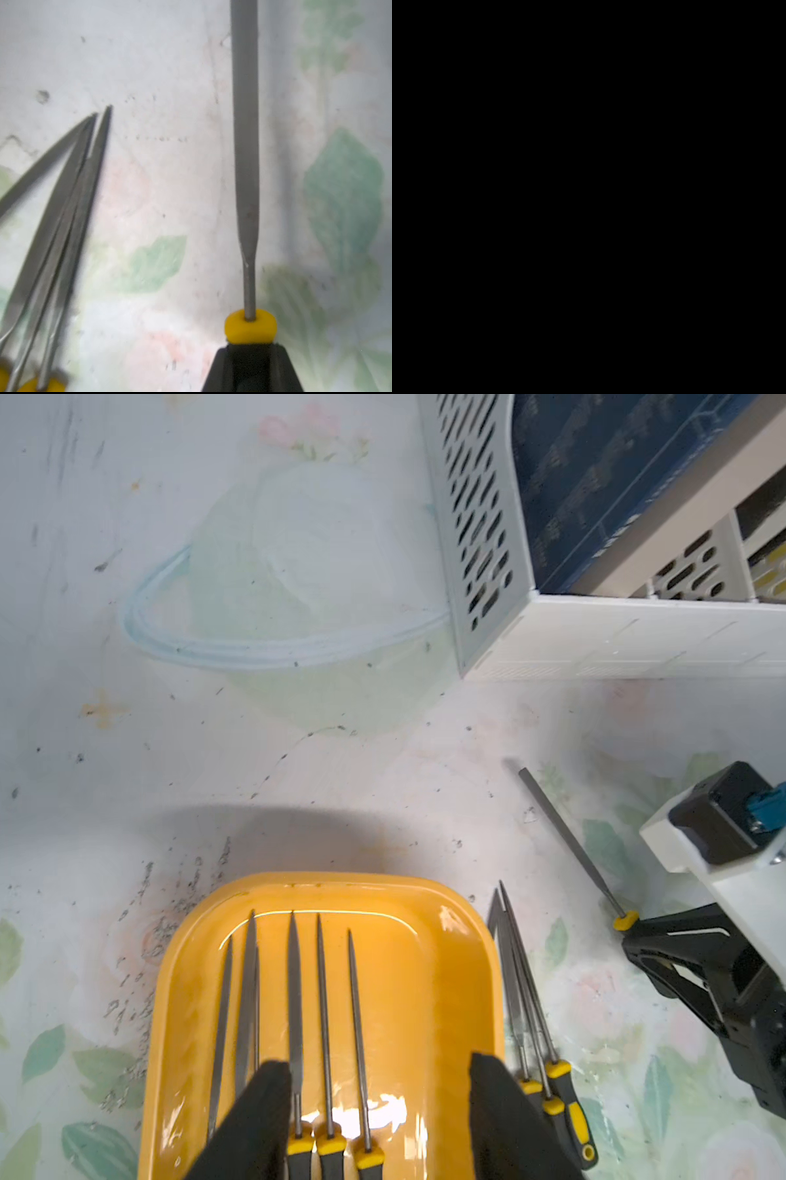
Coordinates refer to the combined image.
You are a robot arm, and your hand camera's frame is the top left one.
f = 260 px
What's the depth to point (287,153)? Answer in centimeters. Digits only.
9.5

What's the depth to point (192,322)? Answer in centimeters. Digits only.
11.4

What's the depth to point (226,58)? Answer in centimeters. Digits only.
9.4

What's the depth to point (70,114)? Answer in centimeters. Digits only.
10.8

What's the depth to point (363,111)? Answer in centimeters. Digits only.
8.7

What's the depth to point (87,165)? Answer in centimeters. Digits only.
10.9

